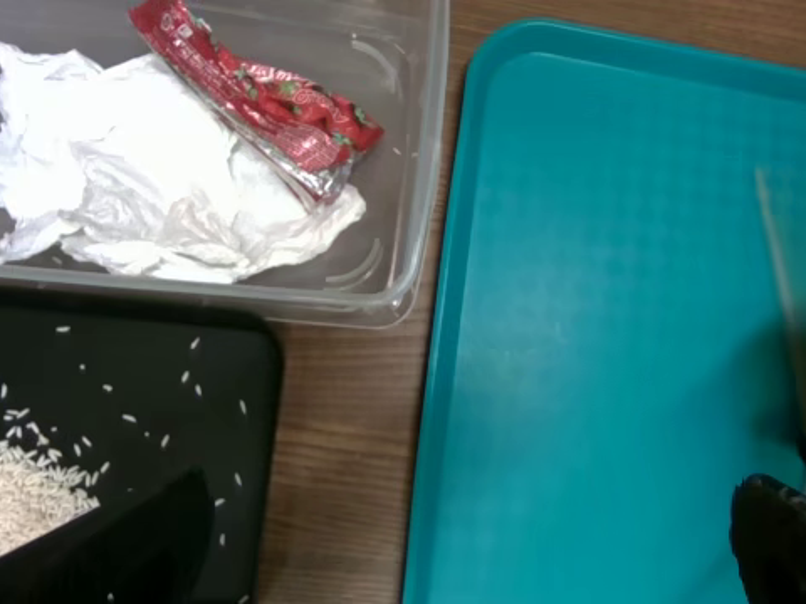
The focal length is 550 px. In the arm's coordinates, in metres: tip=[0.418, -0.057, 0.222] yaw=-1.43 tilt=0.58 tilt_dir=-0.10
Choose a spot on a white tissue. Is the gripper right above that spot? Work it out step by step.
White tissue: pixel (125, 178)
Going straight down, the gripper lands at: (411, 403)
Offset right in the picture ≈ -0.150 m
Offset up in the picture ≈ 0.116 m
Picture right, in the arm's axes = (cos(yaw), sin(yaw)) = (cos(-1.43), sin(-1.43)) = (0.140, -0.990)
Picture up, in the arm's axes = (-sin(yaw), cos(yaw)) = (0.990, 0.140)
Move = offset right × picture right + offset up × picture up = -0.150 × (0.140, -0.990) + 0.116 × (0.990, 0.140) = (0.094, 0.165) m
New position = tip + move = (0.418, -0.057) + (0.094, 0.165) = (0.512, 0.108) m
Length of the move = √(0.094² + 0.165²) = 0.190 m
Lined up (within 0.02 m)? 0.190 ≥ 0.02, so no
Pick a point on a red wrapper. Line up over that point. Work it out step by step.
Red wrapper: pixel (311, 131)
Going straight down, the gripper lands at: (411, 403)
Offset right in the picture ≈ -0.057 m
Offset up in the picture ≈ 0.143 m
Picture right, in the arm's axes = (cos(yaw), sin(yaw)) = (cos(-1.43), sin(-1.43)) = (0.140, -0.990)
Picture up, in the arm's axes = (-sin(yaw), cos(yaw)) = (0.990, 0.140)
Move = offset right × picture right + offset up × picture up = -0.057 × (0.140, -0.990) + 0.143 × (0.990, 0.140) = (0.134, 0.076) m
New position = tip + move = (0.418, -0.057) + (0.134, 0.076) = (0.552, 0.019) m
Length of the move = √(0.134² + 0.076²) = 0.154 m
Lined up already (within 0.02 m)? 0.154 ≥ 0.02, so no
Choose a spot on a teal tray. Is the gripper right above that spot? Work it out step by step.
Teal tray: pixel (659, 284)
Going straight down, the gripper lands at: (411, 403)
Offset right in the picture ≈ 0.154 m
Offset up in the picture ≈ 0.074 m
Picture right, in the arm's axes = (cos(yaw), sin(yaw)) = (cos(-1.43), sin(-1.43)) = (0.140, -0.990)
Picture up, in the arm's axes = (-sin(yaw), cos(yaw)) = (0.990, 0.140)
Move = offset right × picture right + offset up × picture up = 0.154 × (0.140, -0.990) + 0.074 × (0.990, 0.140) = (0.095, -0.142) m
New position = tip + move = (0.418, -0.057) + (0.095, -0.142) = (0.513, -0.199) m
Length of the move = √(0.095² + (-0.142)²) = 0.171 m
Lined up (within 0.02 m)? 0.171 ≥ 0.02, so no
